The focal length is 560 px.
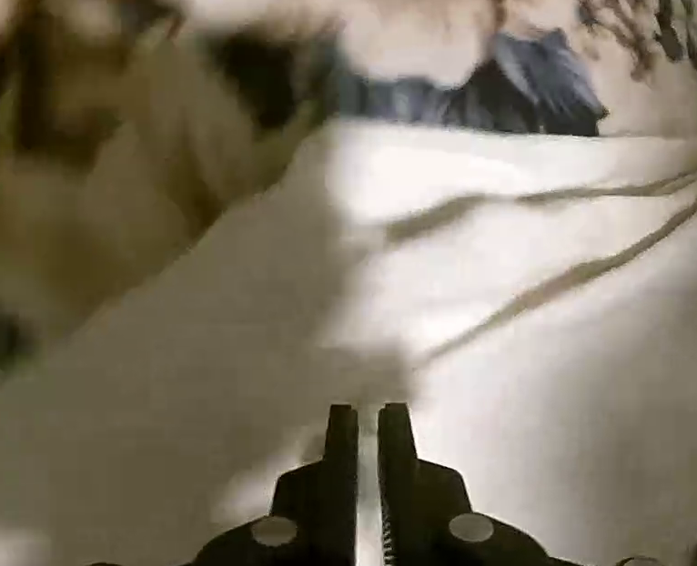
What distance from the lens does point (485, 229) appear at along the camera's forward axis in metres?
0.174

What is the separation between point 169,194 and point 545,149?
0.423 feet

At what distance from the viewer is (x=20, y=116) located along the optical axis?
0.126m

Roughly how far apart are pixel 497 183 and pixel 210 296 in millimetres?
100

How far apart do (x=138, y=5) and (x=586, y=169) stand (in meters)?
0.165

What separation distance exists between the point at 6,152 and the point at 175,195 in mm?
49

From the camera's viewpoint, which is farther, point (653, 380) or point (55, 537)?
point (653, 380)

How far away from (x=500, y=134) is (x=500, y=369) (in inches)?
3.16

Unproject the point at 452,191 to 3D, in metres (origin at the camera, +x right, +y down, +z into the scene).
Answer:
(0.033, -0.029, 0.173)

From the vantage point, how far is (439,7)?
0.174 m

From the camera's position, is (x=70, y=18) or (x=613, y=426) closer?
(x=70, y=18)

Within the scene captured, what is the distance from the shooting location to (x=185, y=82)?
0.468ft

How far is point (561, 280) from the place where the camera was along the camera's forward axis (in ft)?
0.605

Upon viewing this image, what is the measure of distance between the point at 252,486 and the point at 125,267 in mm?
68

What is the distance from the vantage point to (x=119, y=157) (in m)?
0.137

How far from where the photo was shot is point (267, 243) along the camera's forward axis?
6.00 inches

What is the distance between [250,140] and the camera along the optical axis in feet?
0.494

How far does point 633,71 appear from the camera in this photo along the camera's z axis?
0.210 metres

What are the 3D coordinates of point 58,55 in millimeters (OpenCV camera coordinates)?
(-80, -62, 129)

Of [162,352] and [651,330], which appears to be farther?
[651,330]

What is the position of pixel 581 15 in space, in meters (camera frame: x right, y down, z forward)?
(0.098, -0.112, 0.200)
